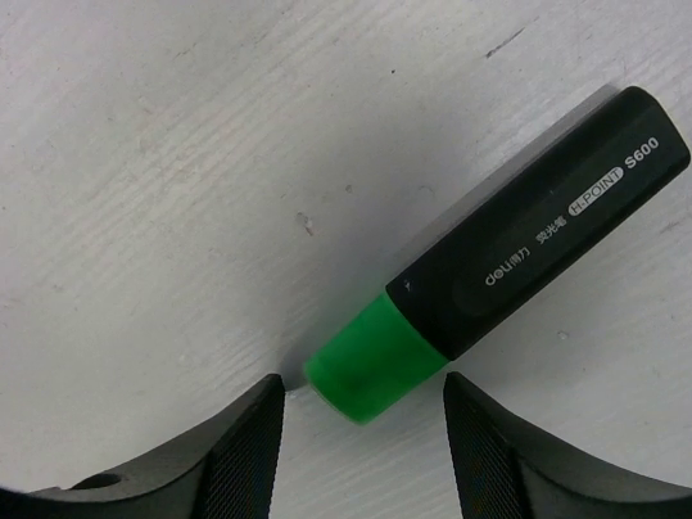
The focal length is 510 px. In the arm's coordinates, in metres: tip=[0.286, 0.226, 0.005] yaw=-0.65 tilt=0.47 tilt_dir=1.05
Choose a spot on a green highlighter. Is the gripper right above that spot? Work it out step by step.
Green highlighter: pixel (623, 154)
Spot straight below the gripper: (364, 376)
Offset right in the image ≈ 0.058 m
Offset up in the image ≈ 0.064 m
Image right, in the arm's axes = (cos(yaw), sin(yaw)) = (cos(-0.65), sin(-0.65)) = (0.796, -0.605)
Image up, in the arm's axes = (-sin(yaw), cos(yaw)) = (0.605, 0.796)
Move = offset right × image right + offset up × image up = 0.058 × (0.796, -0.605) + 0.064 × (0.605, 0.796) = (0.085, 0.016) m
New position = tip + move = (0.286, 0.226) + (0.085, 0.016) = (0.371, 0.242) m
Length of the move = √(0.085² + 0.016²) = 0.086 m
Lined up (within 0.02 m)? 0.086 ≥ 0.02, so no
